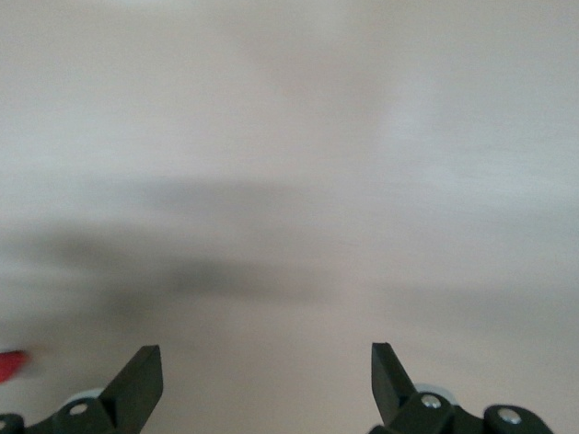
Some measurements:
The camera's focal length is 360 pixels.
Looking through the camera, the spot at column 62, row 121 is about 35 centimeters away.
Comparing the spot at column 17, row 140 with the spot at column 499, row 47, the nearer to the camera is the spot at column 499, row 47.
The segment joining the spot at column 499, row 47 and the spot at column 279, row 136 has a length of 20 centimeters.
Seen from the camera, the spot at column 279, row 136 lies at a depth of 32 centimeters.
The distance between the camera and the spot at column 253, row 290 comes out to 34 centimeters.
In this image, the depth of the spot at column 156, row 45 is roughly 33 centimeters.
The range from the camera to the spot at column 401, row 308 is 32 centimeters.
